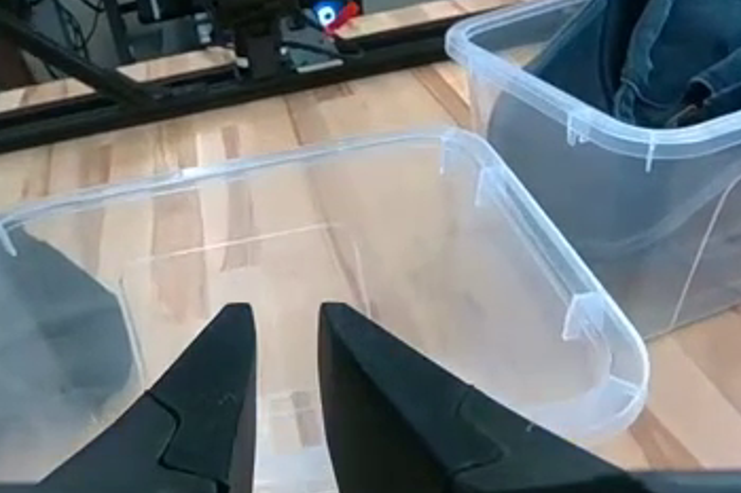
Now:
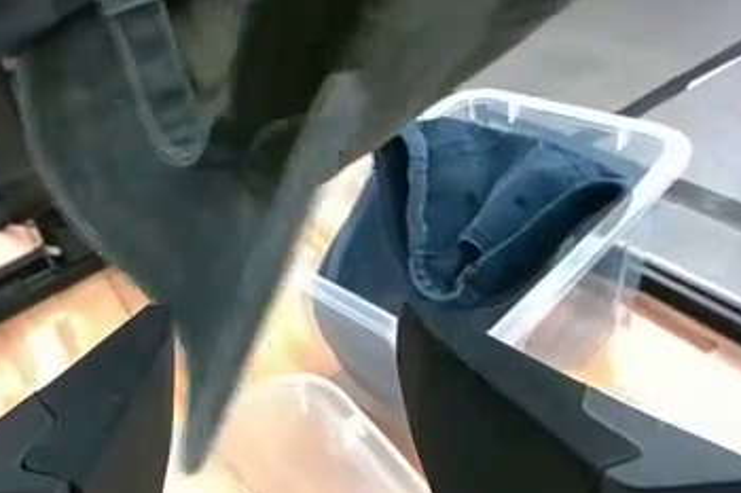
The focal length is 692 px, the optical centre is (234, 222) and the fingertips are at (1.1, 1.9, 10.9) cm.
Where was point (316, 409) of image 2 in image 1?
[454, 159]
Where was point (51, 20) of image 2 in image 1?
out of view
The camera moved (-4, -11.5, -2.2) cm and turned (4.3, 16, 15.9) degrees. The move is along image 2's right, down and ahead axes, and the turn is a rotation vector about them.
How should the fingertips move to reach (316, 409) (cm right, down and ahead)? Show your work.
In image 1: (454, 159)
Lens distortion: small
Corrected for the turn = (454, 159) rotated by (-4.3, -16, -15.9) degrees = (238, 183)
Disparity in y = 183 - 409 = -226 px
Pixels from centre = 183 - 222 = -39 px
Depth = (focal length · move down - pixels from centre · move ahead) / disparity = (692 · (-11.5) - (-39) · (-2.2)) / (-226) = (-7958 - 85.8) / (-226) = -8043.8 / (-226) = 35.6 cm
Right of the camera = (x - centre x) · depth / focal length = (316 - 234) · 35.6 / 692 = 4.2 cm
Down from the camera = (y - centre y) · depth / focal length = (409 - 222) · 35.6 / 692 = 9.6 cm
Offset = (right, down, depth) - fingertips = (4.2, 9.6, 35.6) - (1.1, 1.9, 10.9) = (3.1, 7.7, 24.7) cm
Would closing now pinch that exact spot? no
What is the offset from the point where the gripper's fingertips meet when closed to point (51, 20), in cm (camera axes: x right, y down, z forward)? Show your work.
In image 1: out of view, so can't triangulate
Depth by eye ≈ 20.6 cm
Right of the camera = (x - centre x) · depth / focal length = (51 - 234) · 20.6 / 692 = -5.4 cm
Down from the camera = (y - centre y) · depth / focal length = (20 - 222) · 20.6 / 692 = -6.0 cm
Offset = (right, down, depth) - fingertips = (-5.4, -6.0, 20.6) - (1.1, 1.9, 10.9) = (-6.5, -7.9, 9.7) cm
Would closing now pinch that exact spot? no
